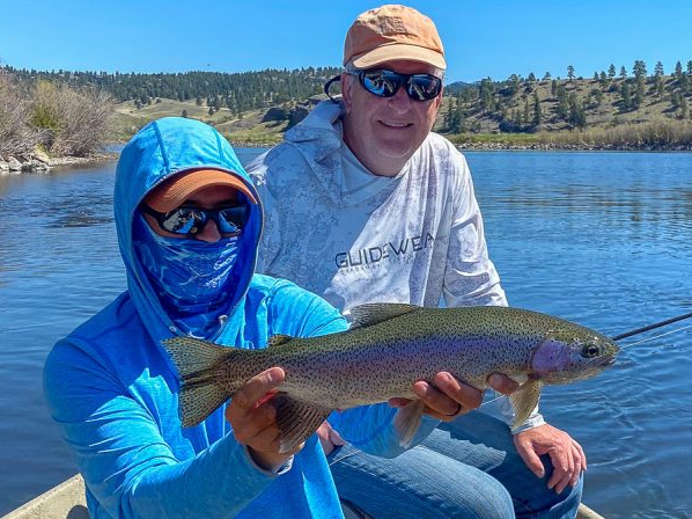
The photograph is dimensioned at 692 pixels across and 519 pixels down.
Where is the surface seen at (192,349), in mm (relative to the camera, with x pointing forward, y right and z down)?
(2652, -521, 305)

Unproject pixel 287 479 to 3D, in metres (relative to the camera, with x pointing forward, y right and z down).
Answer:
(2.93, -0.22, 0.83)

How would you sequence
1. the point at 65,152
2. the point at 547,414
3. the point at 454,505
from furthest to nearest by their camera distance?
1. the point at 65,152
2. the point at 547,414
3. the point at 454,505

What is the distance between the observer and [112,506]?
256 centimetres

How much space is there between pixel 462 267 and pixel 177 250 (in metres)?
2.31

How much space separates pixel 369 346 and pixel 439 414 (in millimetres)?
385

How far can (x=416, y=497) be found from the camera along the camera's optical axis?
3.63 metres

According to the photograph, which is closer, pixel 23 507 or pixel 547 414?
pixel 23 507

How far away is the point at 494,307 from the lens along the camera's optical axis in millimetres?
3092

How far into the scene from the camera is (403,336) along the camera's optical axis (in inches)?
115

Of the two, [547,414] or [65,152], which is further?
[65,152]

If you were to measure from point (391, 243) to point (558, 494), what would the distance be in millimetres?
1653

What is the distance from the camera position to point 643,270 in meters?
17.0

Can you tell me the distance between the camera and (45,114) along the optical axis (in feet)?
226

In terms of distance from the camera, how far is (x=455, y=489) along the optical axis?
3.57 m

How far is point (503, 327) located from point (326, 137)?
204 cm

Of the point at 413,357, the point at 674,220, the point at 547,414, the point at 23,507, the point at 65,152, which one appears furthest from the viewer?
the point at 65,152

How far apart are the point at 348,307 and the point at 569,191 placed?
35464 millimetres

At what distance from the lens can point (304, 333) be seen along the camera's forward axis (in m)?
3.33

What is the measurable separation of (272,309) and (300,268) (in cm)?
115

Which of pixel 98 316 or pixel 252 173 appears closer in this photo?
pixel 98 316

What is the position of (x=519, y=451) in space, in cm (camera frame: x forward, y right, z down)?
(402, 89, 99)

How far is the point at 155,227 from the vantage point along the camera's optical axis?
294 centimetres
